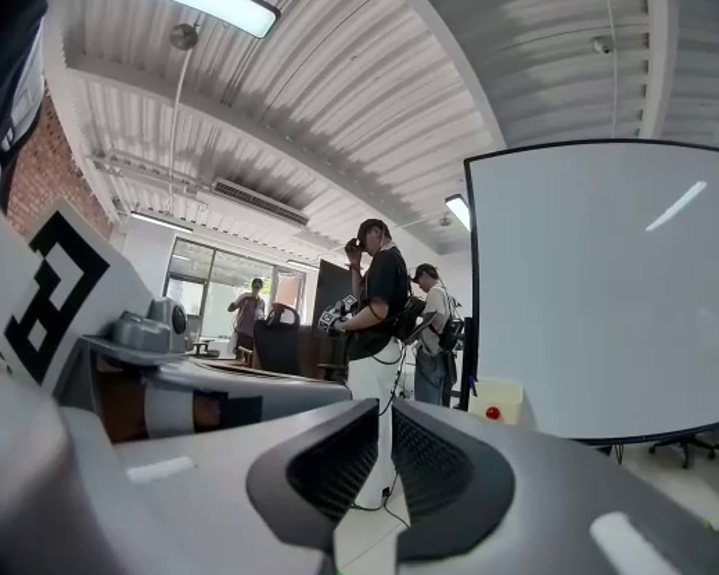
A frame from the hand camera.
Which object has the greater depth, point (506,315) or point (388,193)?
That's point (388,193).

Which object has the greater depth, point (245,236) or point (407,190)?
That's point (245,236).

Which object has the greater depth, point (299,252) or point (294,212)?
That's point (299,252).

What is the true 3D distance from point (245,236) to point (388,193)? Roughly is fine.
approx 338 centimeters

